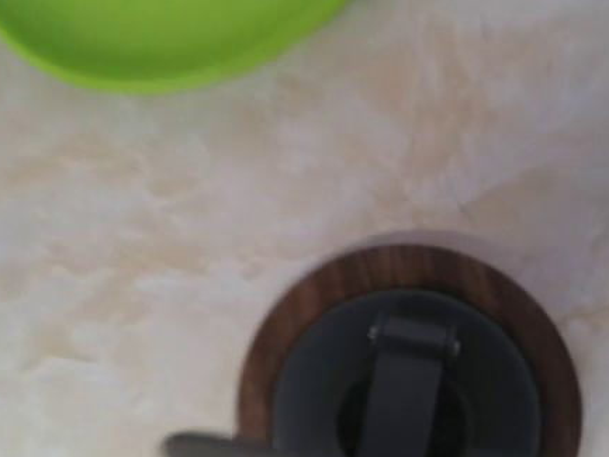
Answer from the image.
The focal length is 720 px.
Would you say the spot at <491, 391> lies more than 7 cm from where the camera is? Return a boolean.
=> true
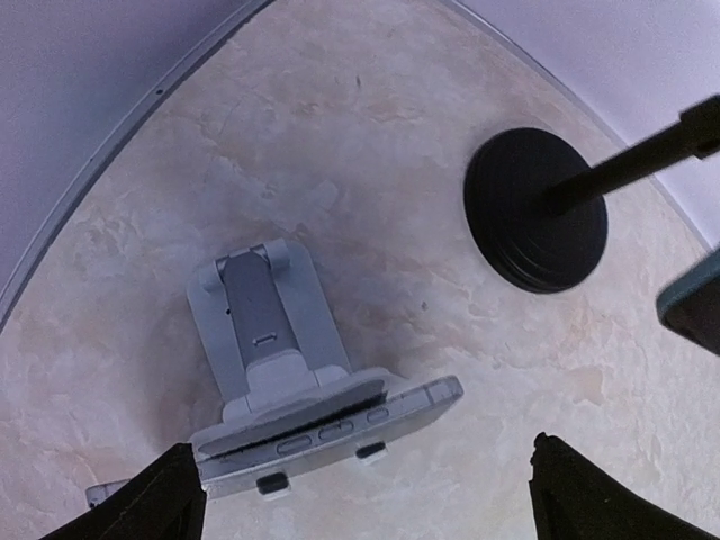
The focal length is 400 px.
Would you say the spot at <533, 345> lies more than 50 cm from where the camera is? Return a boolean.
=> false
